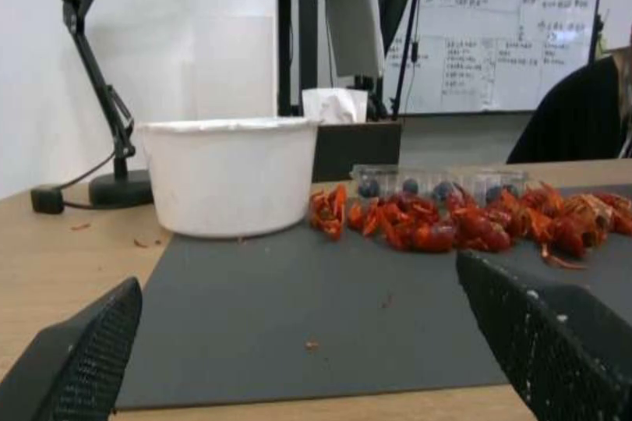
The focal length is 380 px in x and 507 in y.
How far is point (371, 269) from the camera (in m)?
0.33
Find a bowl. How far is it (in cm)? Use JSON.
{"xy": [230, 178], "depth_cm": 38.1}
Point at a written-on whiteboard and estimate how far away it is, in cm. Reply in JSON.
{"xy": [507, 33], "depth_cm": 246.6}
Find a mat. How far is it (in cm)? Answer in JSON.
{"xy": [296, 309], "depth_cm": 26.6}
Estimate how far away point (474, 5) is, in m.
2.42
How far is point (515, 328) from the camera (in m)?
0.09
